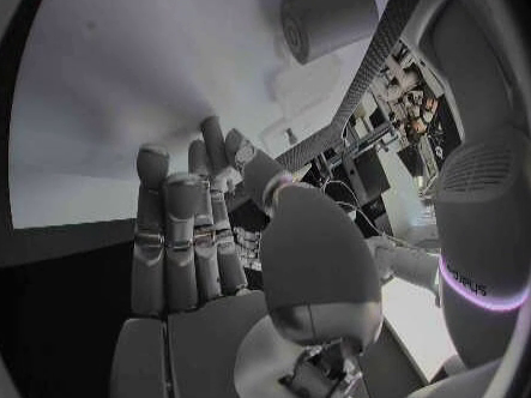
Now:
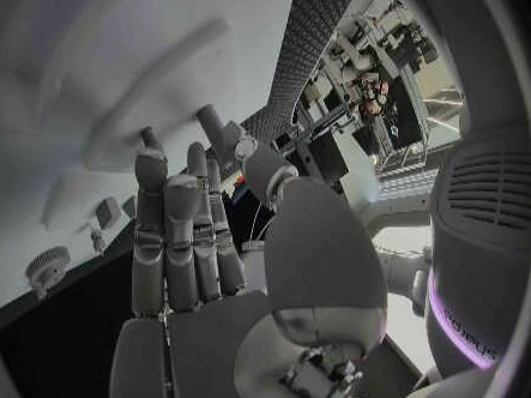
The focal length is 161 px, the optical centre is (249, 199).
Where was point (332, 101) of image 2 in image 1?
[377, 118]
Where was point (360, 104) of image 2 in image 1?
[406, 123]
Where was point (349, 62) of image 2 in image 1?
[394, 80]
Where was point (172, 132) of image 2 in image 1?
[288, 122]
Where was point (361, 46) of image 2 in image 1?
[405, 63]
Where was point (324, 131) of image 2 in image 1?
[368, 147]
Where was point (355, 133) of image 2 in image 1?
[400, 152]
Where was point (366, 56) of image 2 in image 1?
[410, 74]
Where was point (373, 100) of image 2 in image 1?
[418, 118]
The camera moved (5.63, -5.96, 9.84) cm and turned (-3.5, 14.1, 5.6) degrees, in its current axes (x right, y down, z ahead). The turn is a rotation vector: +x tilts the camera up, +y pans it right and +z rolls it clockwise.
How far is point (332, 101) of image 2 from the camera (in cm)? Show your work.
Match in image 1: (377, 118)
Lens distortion: too large to triangulate
Depth ≈ 113.7 cm
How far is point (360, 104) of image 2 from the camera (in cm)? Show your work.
Match in image 1: (406, 123)
Lens distortion: too large to triangulate
Depth ≈ 200.6 cm
